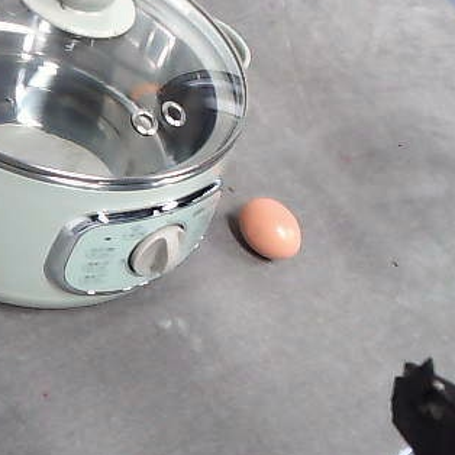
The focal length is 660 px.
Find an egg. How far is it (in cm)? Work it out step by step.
Position in the image: (271, 232)
Opposite edges: (245, 204), (295, 253)
Size in pixels = sqrt((295 - 245)**2 + (253 - 204)**2) = 70 px
True size ~ 5.7 cm
Depth = focal length * true size / size in pixels = 660 * 5.7 / 70 = 53.7 cm
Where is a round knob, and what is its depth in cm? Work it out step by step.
Position in the image: (158, 254)
Opposite edges: (130, 266), (183, 240)
Size in pixels = sqrt((183 - 130)**2 + (266 - 240)**2) = 59 px
True size ~ 3.6 cm
Depth = focal length * true size / size in pixels = 660 * 3.6 / 59 = 40.3 cm
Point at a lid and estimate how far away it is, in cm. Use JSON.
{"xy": [132, 92], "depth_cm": 49.7}
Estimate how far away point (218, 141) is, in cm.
41.6
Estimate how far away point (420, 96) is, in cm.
81.4
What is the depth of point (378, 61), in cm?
83.3
